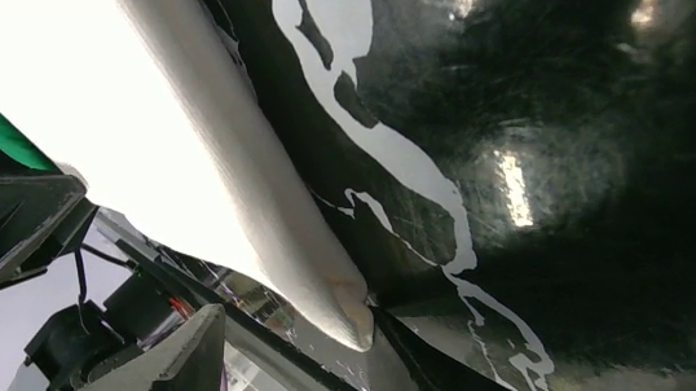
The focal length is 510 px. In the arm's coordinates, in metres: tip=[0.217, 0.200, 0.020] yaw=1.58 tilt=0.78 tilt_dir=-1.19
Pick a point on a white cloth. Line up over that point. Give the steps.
White cloth: pixel (83, 34)
Where the gripper would land: (330, 277)
Error right in the picture ≈ -0.062 m
Error up in the picture ≈ 0.065 m
Picture right, in the arm's axes = (cos(yaw), sin(yaw)) = (cos(1.58), sin(1.58)) = (-0.009, 1.000)
Picture up, in the arm's axes = (-sin(yaw), cos(yaw)) = (-1.000, -0.009)
Move = error right * picture right + error up * picture up = -0.062 * (-0.009, 1.000) + 0.065 * (-1.000, -0.009) = (-0.064, -0.063) m
Goal = tip + move = (0.217, 0.200) + (-0.064, -0.063) = (0.153, 0.137) m
Length of the move = sqrt((-0.064)^2 + (-0.063)^2) = 0.090 m
Lined up to begin with (within 0.02 m)? 0.090 >= 0.02, so no
